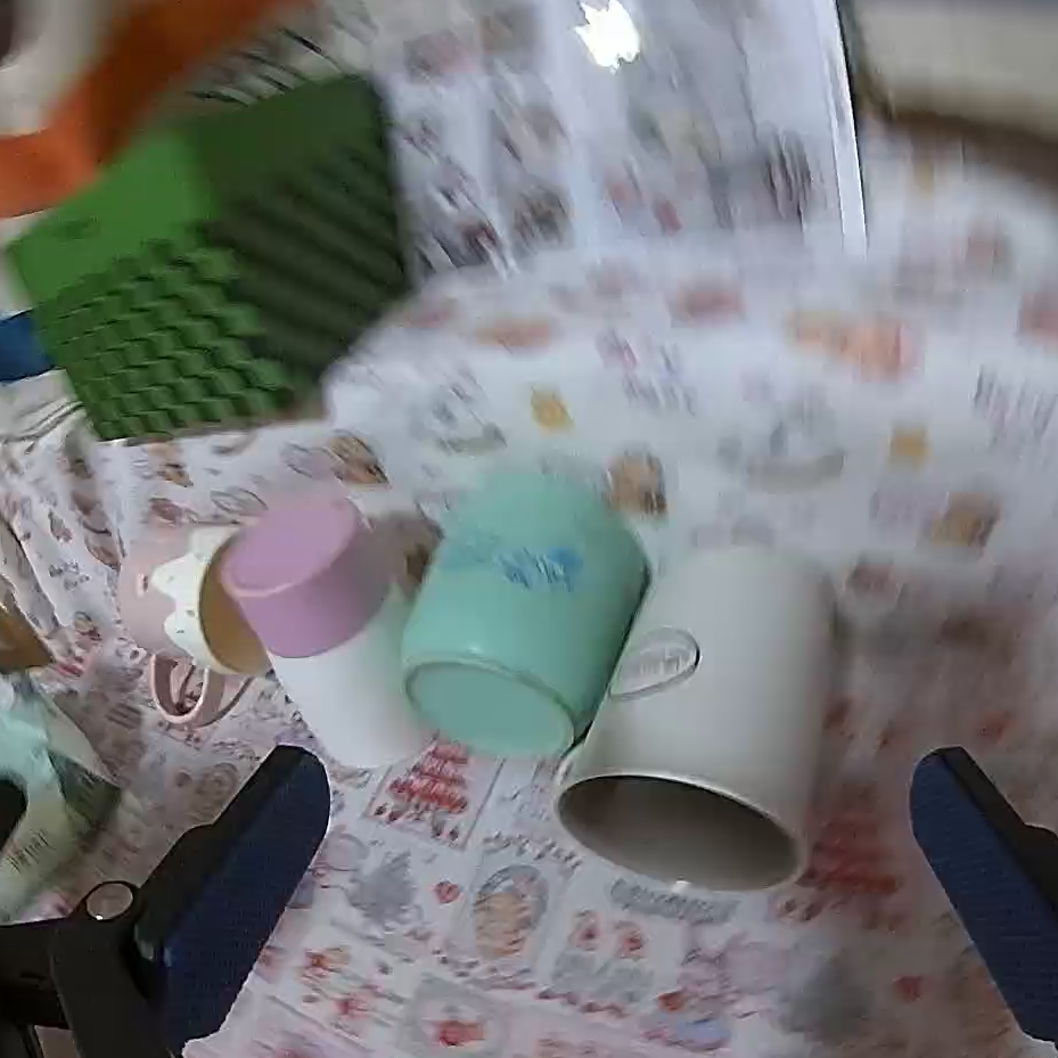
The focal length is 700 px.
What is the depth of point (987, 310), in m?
0.226
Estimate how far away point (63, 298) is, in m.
0.248
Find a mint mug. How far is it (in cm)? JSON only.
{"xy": [536, 580], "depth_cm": 25.6}
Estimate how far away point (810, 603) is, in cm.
26.0
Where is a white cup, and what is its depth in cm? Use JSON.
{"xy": [694, 770], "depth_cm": 18.2}
